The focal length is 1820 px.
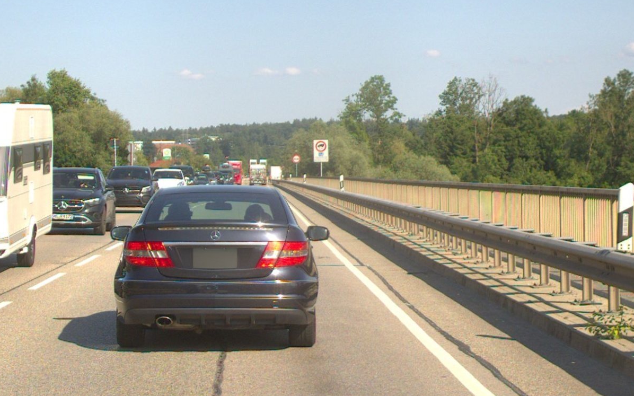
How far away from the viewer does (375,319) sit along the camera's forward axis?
17.4 m

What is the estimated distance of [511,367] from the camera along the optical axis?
43.6 ft

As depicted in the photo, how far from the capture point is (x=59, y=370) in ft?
43.4

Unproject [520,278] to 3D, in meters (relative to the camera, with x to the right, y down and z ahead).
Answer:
(2.38, 0.94, 21.25)

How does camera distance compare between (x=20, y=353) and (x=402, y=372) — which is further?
(x=20, y=353)

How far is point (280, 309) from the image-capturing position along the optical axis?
46.3 ft

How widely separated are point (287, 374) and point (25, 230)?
1386 cm

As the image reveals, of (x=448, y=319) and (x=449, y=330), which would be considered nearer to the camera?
(x=449, y=330)

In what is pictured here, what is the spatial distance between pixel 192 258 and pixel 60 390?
2060 mm

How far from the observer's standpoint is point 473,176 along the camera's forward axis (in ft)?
130

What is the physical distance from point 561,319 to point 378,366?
12.5ft

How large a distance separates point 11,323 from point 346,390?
241 inches

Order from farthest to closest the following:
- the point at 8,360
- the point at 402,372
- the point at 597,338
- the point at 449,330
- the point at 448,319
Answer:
the point at 448,319 → the point at 449,330 → the point at 597,338 → the point at 8,360 → the point at 402,372

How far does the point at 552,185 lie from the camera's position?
28.5 m

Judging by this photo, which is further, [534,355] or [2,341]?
[2,341]

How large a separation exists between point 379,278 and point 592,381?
37.4ft

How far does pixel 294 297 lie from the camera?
13970 mm

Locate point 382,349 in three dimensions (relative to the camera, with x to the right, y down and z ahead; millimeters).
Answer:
(529, 1207, 14611)

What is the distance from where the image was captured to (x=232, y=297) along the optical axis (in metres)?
14.2

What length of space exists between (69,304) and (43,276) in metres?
5.01

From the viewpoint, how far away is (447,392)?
1165 cm

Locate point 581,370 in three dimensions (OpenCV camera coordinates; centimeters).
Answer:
(192, 124, 1322)

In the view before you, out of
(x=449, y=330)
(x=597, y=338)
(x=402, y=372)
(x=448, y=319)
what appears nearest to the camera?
(x=402, y=372)
